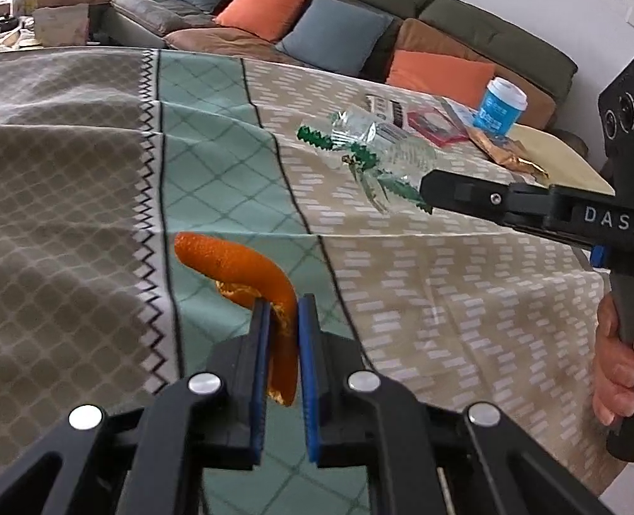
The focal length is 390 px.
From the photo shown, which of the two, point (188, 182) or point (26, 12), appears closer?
point (188, 182)

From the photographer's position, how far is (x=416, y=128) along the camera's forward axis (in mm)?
398

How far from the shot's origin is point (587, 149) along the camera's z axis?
1349mm

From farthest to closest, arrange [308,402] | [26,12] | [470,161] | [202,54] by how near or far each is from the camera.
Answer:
[26,12] > [470,161] > [202,54] > [308,402]

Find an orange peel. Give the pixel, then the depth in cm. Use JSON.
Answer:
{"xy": [241, 262], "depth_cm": 12.3}

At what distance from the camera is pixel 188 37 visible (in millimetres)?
1355

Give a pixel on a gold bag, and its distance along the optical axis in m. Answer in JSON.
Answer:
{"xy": [506, 155], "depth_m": 0.403}

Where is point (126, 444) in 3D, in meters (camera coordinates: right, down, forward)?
(-0.037, 0.039, 0.066)

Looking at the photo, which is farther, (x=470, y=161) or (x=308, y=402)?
(x=470, y=161)

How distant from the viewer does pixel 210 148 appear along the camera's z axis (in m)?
0.24

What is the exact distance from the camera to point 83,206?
0.18 meters

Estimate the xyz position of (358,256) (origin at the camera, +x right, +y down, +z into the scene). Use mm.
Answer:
(23, 0, 219)

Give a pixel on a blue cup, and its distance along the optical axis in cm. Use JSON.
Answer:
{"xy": [500, 106], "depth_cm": 43.6}

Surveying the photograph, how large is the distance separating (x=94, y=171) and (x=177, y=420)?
17.9cm

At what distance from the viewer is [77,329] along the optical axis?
0.13 m

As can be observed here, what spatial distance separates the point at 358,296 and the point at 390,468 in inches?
5.62

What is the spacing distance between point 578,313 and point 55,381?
33.5cm

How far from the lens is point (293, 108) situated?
0.33 metres

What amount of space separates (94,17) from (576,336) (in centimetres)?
245.6

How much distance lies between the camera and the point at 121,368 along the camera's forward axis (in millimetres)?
133
